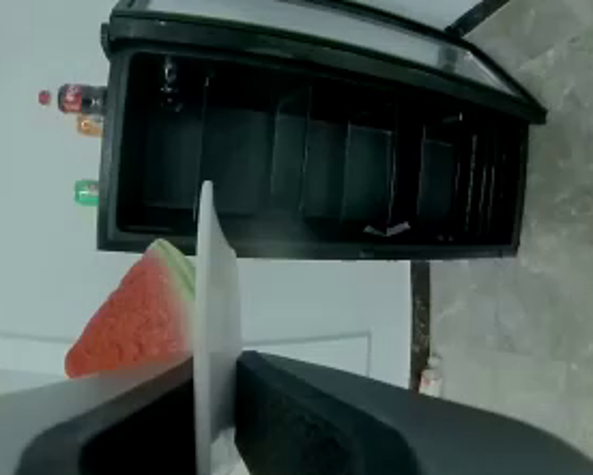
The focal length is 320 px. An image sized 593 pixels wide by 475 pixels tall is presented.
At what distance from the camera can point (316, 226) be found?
793 mm

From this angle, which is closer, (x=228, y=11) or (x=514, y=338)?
(x=228, y=11)

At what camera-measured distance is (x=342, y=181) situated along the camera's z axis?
949 millimetres

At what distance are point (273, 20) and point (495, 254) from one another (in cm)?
83.9

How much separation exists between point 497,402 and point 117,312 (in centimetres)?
118.3

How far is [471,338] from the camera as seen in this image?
1045 mm

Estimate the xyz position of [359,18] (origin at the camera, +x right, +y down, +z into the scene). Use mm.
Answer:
(200, -606, 799)

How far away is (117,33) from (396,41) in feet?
2.457

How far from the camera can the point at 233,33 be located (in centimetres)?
47.1

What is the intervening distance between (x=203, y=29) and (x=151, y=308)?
0.502m

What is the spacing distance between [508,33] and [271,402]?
121.3 cm

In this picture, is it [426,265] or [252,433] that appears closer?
[252,433]

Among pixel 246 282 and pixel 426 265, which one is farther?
pixel 426 265

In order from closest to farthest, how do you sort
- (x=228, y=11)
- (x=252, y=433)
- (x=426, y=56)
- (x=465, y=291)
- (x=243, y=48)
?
(x=252, y=433)
(x=243, y=48)
(x=228, y=11)
(x=426, y=56)
(x=465, y=291)

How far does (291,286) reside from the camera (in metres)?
1.004

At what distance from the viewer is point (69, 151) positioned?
2.397ft

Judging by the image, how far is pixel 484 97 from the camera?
0.690 m

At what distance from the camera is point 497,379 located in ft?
3.100

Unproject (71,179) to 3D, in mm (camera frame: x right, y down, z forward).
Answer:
(-611, -149, 745)

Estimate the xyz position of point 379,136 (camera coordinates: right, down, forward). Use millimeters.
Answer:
(268, -313, 999)

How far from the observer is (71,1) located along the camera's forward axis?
2.136 feet

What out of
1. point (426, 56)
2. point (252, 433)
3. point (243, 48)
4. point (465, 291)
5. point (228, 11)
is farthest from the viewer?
point (465, 291)

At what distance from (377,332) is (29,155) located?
122.9 centimetres
